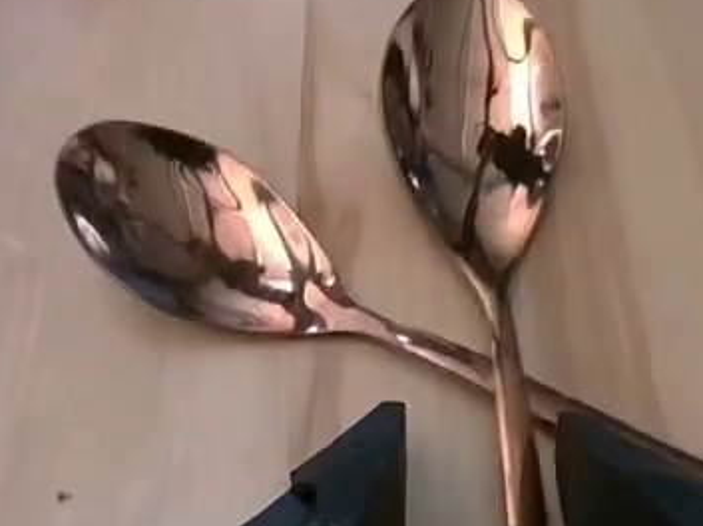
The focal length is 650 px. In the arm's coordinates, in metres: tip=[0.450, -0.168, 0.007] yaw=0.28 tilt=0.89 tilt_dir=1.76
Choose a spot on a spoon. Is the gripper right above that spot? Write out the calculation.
Spoon: at (182, 222)
Where the gripper would land: (488, 456)
Error right in the image ≈ -0.054 m
Error up in the image ≈ 0.033 m
Image right, in the arm's axes = (cos(yaw), sin(yaw)) = (cos(0.28), sin(0.28)) = (0.961, 0.276)
Image up, in the arm's axes = (-sin(yaw), cos(yaw)) = (-0.276, 0.961)
Move = error right × image right + error up × image up = -0.054 × (0.961, 0.276) + 0.033 × (-0.276, 0.961) = (-0.061, 0.017) m
New position = tip + move = (0.450, -0.168) + (-0.061, 0.017) = (0.389, -0.151) m
Distance to move = √((-0.061)² + 0.017²) = 0.063 m
Lined up (within 0.02 m)? 0.063 ≥ 0.02, so no
